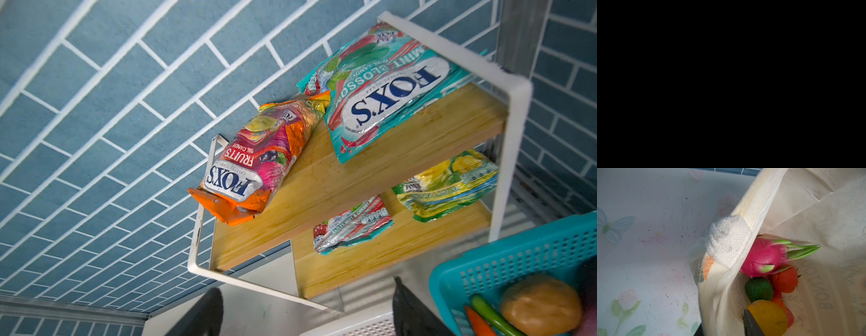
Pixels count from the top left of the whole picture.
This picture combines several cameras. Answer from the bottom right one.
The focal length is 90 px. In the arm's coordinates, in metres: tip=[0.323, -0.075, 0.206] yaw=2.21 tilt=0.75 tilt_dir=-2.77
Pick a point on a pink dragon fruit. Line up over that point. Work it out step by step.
Pink dragon fruit: at (761, 256)
Spot straight below the gripper: (711, 294)
Gap right in the image ≈ 0.076 m
Gap up in the image ≈ 0.073 m
Image right, in the arm's axes = (cos(yaw), sin(yaw)) = (cos(2.21), sin(2.21)) = (-0.597, 0.803)
Image up, in the arm's axes = (-sin(yaw), cos(yaw)) = (-0.803, -0.597)
Move = gap right × image right + gap up × image up = 0.076 × (-0.597, 0.803) + 0.073 × (-0.803, -0.597) = (-0.104, 0.017) m
New position = tip + move = (0.323, -0.075) + (-0.104, 0.017) = (0.219, -0.058) m
Length of the move = √((-0.104)² + 0.017²) = 0.105 m
Lined up before moving (within 0.02 m)? 0.105 ≥ 0.02, so no
